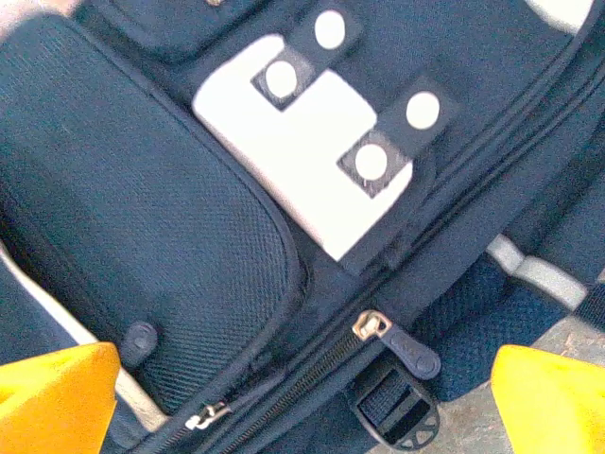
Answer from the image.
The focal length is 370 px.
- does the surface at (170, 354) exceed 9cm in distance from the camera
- Yes.
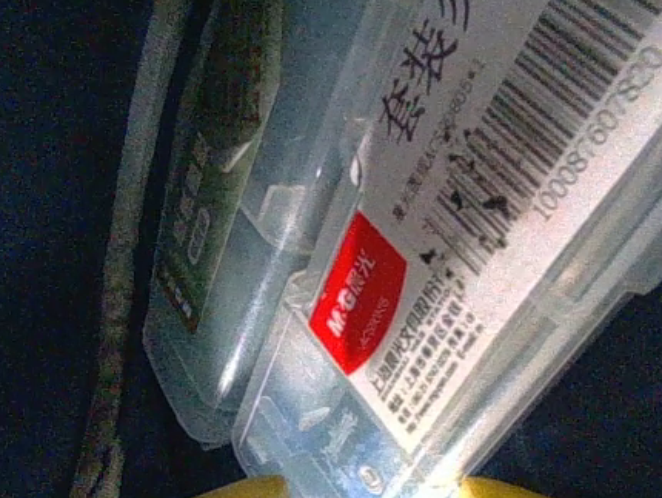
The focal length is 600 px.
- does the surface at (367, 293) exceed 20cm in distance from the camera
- No.
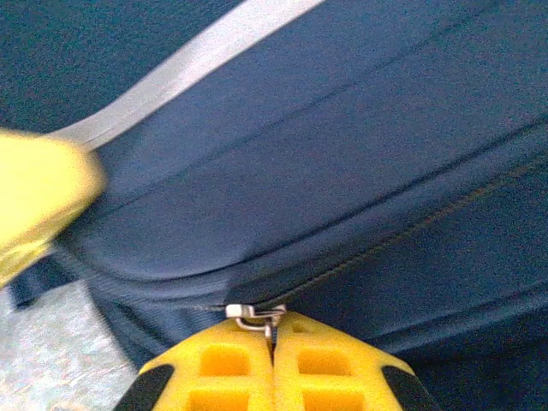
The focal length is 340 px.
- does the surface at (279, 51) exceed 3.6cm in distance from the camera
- Yes.
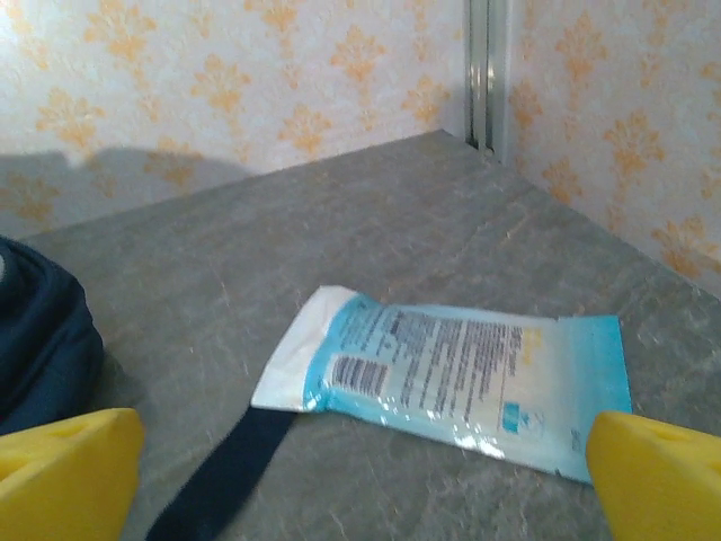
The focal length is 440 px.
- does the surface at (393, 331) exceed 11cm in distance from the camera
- Yes.
